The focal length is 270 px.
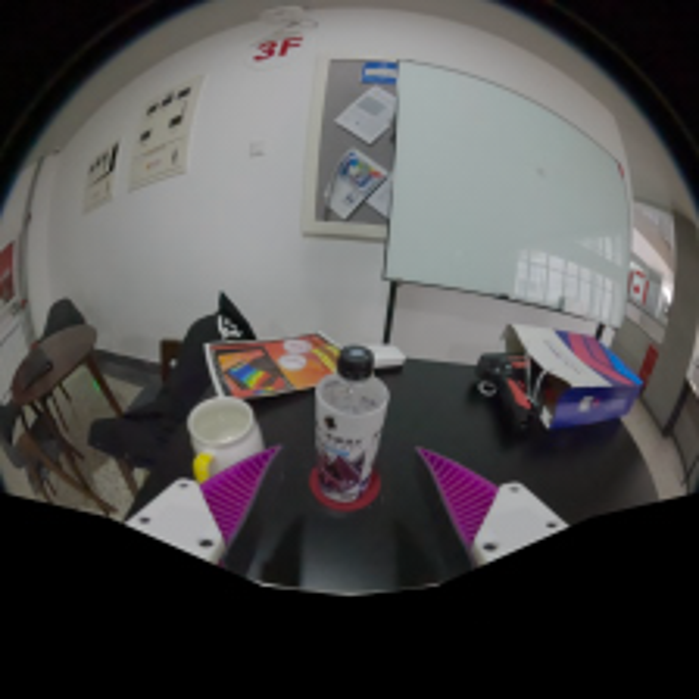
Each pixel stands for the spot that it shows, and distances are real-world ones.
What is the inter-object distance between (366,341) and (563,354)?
100.7cm

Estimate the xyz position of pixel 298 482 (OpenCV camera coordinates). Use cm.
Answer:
(-6.6, 17.0, 31.5)

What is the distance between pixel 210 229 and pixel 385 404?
140.7 cm

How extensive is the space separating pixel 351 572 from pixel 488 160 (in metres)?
1.060

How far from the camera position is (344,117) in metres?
0.892

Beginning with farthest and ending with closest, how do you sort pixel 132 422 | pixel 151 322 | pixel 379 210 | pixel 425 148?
pixel 151 322 → pixel 379 210 → pixel 425 148 → pixel 132 422

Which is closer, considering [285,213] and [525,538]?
[525,538]

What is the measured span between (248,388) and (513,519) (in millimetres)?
461

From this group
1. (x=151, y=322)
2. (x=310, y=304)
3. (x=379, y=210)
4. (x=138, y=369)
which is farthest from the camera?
(x=138, y=369)

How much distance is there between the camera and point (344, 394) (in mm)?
239

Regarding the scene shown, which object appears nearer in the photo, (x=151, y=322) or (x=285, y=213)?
(x=285, y=213)

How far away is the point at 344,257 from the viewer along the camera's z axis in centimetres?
124.1

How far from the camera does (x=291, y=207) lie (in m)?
1.143

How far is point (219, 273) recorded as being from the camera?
51.76 inches

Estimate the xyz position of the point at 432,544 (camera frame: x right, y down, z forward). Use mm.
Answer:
(94, 224, 241)

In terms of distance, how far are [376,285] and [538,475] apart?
3.638 feet

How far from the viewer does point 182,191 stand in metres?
1.091

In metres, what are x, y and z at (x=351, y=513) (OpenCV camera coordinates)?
(0.001, 0.195, 0.281)

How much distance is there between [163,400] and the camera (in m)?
0.554

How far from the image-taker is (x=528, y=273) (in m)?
0.767

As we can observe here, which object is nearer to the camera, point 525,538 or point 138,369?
point 525,538

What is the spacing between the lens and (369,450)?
251 mm

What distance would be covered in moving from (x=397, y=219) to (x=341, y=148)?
0.579 meters
